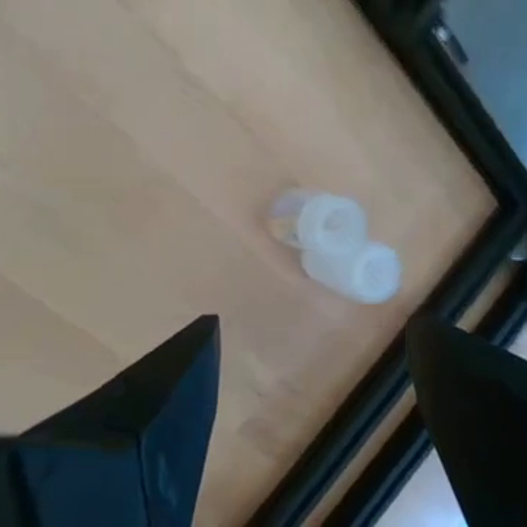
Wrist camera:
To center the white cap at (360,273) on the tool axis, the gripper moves 3.9 centimeters to the right and 3.5 centimeters down.
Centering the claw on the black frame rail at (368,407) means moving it 5.9 centimeters to the right and 14.6 centimeters down.
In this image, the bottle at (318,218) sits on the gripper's right.
